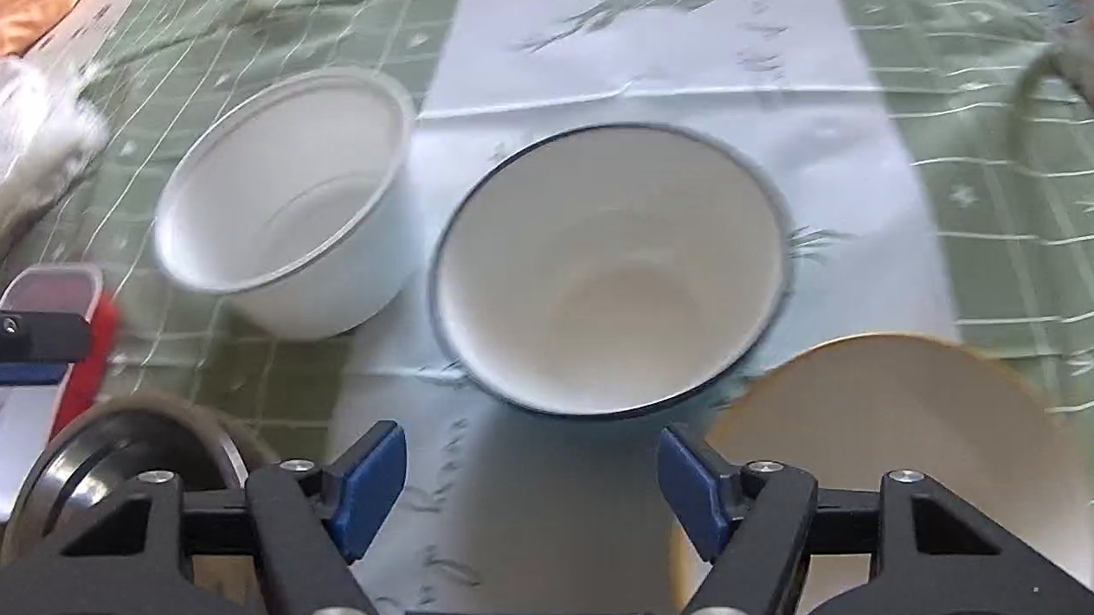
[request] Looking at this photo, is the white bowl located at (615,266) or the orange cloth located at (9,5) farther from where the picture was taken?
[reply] It's the orange cloth.
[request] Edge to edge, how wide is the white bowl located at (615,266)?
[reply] About 14.0 cm.
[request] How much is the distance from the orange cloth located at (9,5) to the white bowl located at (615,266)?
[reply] approx 115.2 cm
